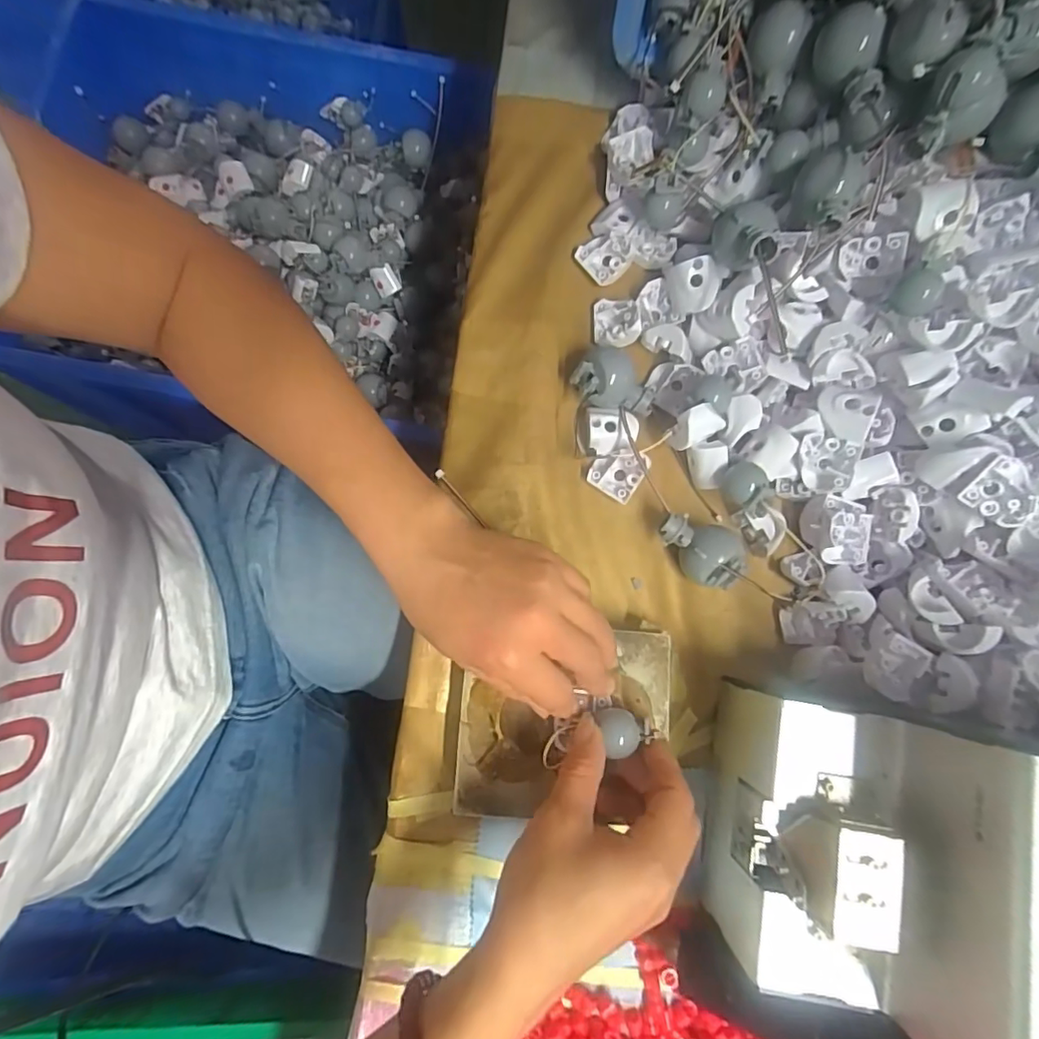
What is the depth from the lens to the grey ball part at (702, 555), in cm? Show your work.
Edges: (663, 543), (745, 543)
Physical span across the line of sight ≈ 4.9 cm
Apparent span = 745 - 663 = 82 px
Focal length ≈ 550 px
Depth = focal length * physical span / apparent span = 550 * 4.9 / 82 = 32.9 cm
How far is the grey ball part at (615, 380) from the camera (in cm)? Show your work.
Edges: (569, 383), (640, 384)
Physical span across the line of sight ≈ 4.4 cm
Apparent span = sqrt((640 - 569)^2 + (384 - 383)^2) = 71 px
Depth = focal length * physical span / apparent span = 550 * 4.4 / 71 = 34.1 cm
